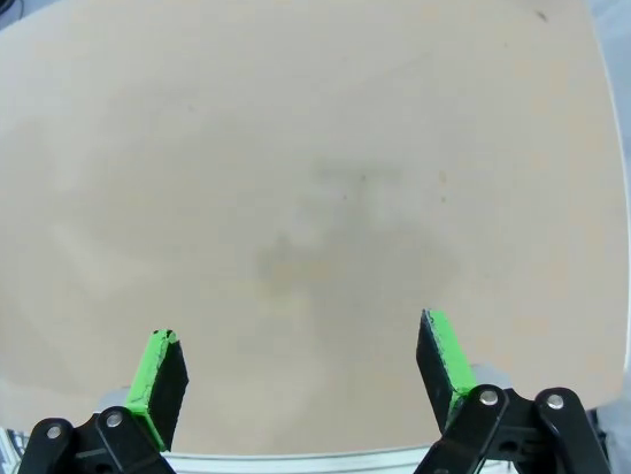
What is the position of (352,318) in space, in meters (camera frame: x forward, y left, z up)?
(0.411, -0.037, -0.081)

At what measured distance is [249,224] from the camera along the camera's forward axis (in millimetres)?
413

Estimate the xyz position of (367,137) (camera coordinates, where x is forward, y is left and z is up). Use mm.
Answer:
(398, -51, 97)

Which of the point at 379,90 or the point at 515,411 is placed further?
the point at 379,90

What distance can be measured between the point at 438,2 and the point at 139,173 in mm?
370

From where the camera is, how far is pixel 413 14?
385mm

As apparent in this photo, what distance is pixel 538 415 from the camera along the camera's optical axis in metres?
0.080

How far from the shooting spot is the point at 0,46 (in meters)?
0.431

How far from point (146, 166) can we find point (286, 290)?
0.200 metres

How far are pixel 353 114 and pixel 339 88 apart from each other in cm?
3.1

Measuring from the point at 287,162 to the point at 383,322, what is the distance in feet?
0.608

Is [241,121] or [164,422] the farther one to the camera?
[241,121]

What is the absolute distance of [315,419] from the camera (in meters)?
0.422

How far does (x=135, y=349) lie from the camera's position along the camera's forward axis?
43.4cm

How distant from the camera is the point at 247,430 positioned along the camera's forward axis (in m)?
0.430

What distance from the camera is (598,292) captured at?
389 millimetres

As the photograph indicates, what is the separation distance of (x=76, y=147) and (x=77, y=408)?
0.331 meters

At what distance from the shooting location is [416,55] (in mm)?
388

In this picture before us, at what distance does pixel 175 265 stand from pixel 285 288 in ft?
0.394

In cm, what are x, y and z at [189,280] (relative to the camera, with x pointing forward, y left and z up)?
(42.2, 13.2, -4.5)

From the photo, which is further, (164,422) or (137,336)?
(137,336)
